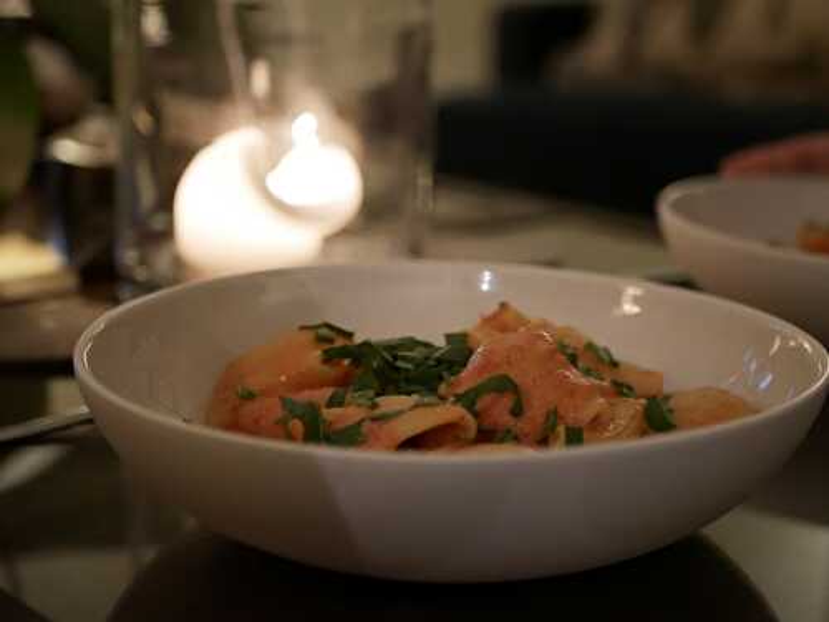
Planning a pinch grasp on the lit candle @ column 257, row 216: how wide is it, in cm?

7.8 cm.

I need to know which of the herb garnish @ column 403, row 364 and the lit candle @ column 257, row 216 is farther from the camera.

The lit candle.

